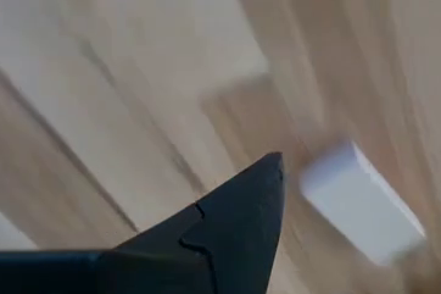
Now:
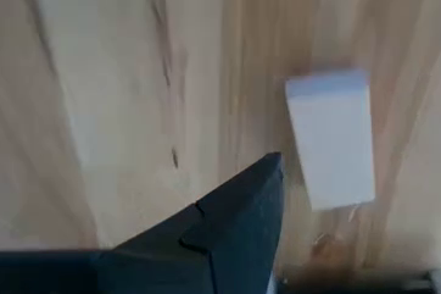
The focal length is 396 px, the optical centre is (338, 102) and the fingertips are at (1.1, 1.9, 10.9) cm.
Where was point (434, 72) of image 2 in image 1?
[416, 114]
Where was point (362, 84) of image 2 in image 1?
[358, 153]
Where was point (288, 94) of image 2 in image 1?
[303, 187]
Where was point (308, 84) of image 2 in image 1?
[316, 171]
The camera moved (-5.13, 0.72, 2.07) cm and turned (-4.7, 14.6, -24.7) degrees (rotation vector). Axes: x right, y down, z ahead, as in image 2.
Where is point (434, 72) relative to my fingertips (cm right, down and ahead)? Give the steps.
In image 1: (416, 114)
Lens distortion: small
Without the rotation = (416, 114) rotated by (4.7, -14.6, 24.7) degrees = (312, 92)
Disparity in x = 312 - 434 = -122 px
Pixels from centre = 312 - 338 = -26 px
Depth = (focal length * move right - pixels from centre * move ahead) / disparity = (396 * (-5.13) - (-26) * 2.07) / (-122) = (-2031.48 - (-53.82)) / (-122) = -1977.66 / (-122) = 16.2 cm
Right of the camera = (x - centre x) * depth / focal length = (434 - 338) * 16.2 / 396 = 3.9 cm
Down from the camera = (y - centre y) * depth / focal length = (72 - 102) * 16.2 / 396 = -1.2 cm
Offset = (right, down, depth) - fingertips = (3.9, -1.2, 16.2) - (1.1, 1.9, 10.9) = (2.8, -3.1, 5.3) cm
Between the fingers? no
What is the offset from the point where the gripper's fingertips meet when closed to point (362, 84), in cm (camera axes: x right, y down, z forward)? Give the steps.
In image 1: (358, 153)
Lens distortion: small
Without the rotation = (358, 153) rotated by (4.7, -14.6, 24.7) degrees = (242, 104)
Disparity in x = 242 - 362 = -120 px
Pixels from centre = 242 - 338 = -96 px
Depth = (focal length * move right - pixels from centre * move ahead) / disparity = (396 * (-5.13) - (-96) * 2.07) / (-120) = (-2031.48 - (-198.72)) / (-120) = -1832.76 / (-120) = 15.3 cm
Right of the camera = (x - centre x) * depth / focal length = (362 - 338) * 15.3 / 396 = 0.9 cm
Down from the camera = (y - centre y) * depth / focal length = (84 - 102) * 15.3 / 396 = -0.7 cm
Offset = (right, down, depth) - fingertips = (0.9, -0.7, 15.3) - (1.1, 1.9, 10.9) = (-0.2, -2.6, 4.4) cm
Between the fingers? no
